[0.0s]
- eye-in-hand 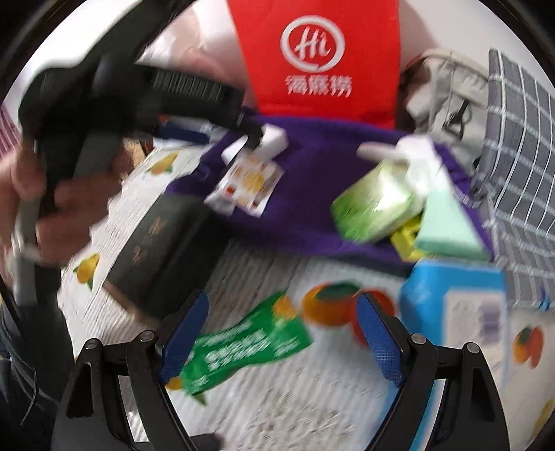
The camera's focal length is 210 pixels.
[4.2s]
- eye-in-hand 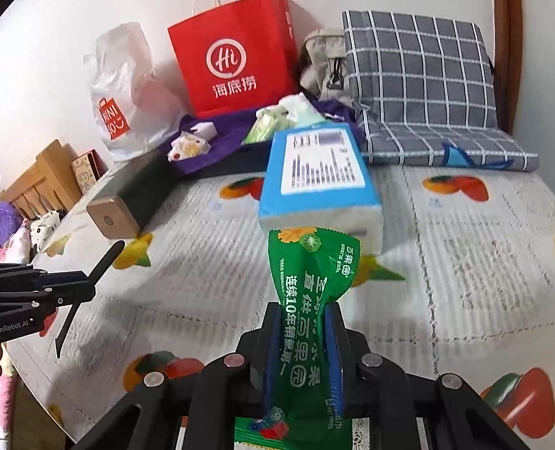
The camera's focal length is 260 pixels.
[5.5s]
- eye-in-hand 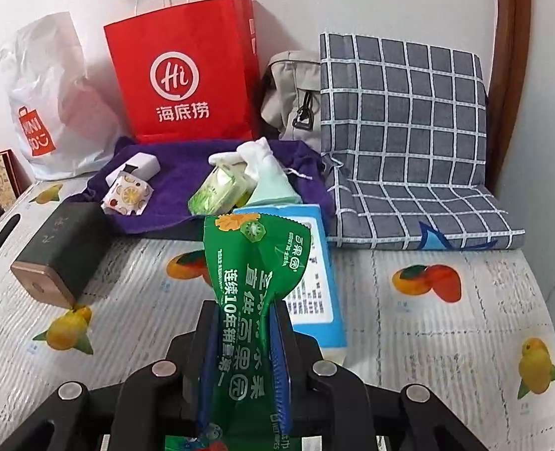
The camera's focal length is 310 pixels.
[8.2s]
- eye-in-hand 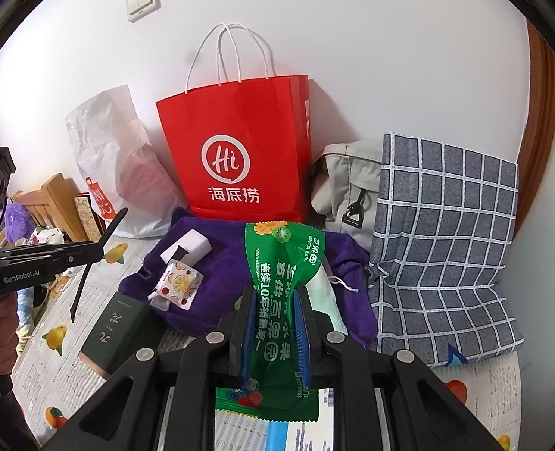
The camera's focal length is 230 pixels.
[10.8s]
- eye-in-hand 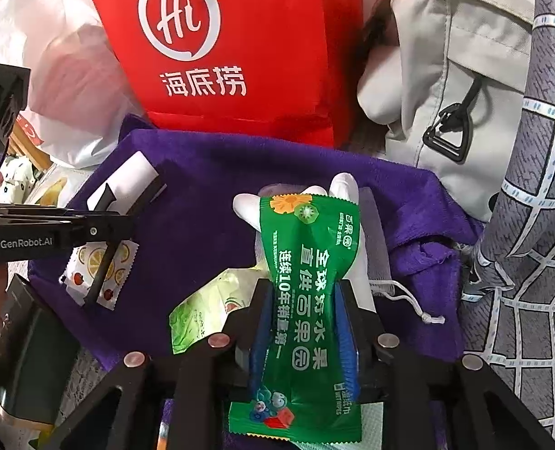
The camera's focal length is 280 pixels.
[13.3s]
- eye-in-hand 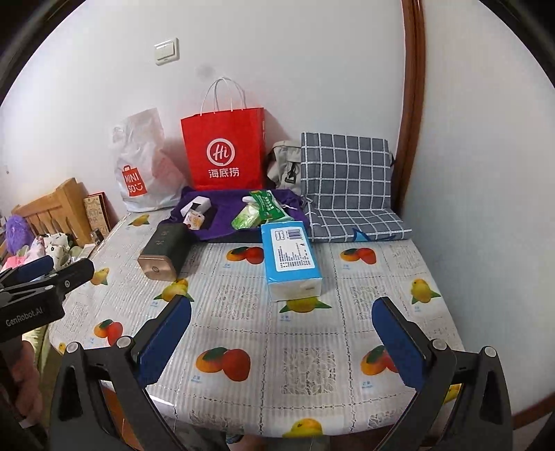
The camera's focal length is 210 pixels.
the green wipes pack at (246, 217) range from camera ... 492 millimeters.
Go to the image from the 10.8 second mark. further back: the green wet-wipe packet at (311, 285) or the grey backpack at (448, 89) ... The grey backpack.
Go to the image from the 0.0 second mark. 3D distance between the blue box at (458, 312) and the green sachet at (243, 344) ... 163 millimeters.
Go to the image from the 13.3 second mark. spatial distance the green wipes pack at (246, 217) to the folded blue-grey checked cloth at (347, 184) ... 285 millimeters.
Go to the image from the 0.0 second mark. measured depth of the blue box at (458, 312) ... 93 millimeters.
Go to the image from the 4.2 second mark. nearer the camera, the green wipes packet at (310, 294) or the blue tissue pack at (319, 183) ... The green wipes packet.
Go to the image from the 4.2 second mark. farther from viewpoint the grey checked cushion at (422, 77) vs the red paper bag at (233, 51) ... The red paper bag.
